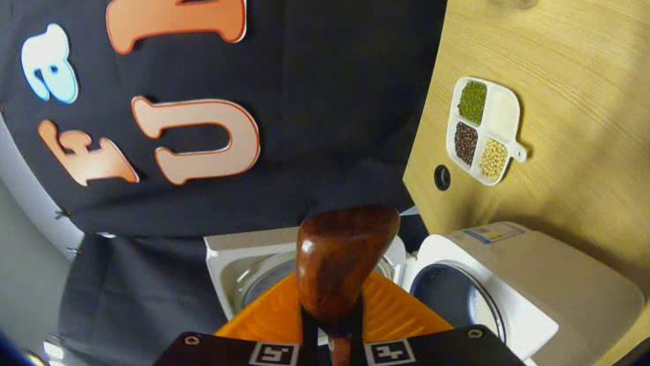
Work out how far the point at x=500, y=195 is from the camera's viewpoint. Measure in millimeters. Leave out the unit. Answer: 393
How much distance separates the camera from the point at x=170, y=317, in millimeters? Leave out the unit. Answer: 719
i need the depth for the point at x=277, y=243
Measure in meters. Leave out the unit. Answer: 0.262
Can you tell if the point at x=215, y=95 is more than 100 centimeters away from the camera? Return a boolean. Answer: False
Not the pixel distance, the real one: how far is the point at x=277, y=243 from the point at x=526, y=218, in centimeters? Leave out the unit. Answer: 34.3
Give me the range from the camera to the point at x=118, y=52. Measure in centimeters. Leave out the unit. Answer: 43.0
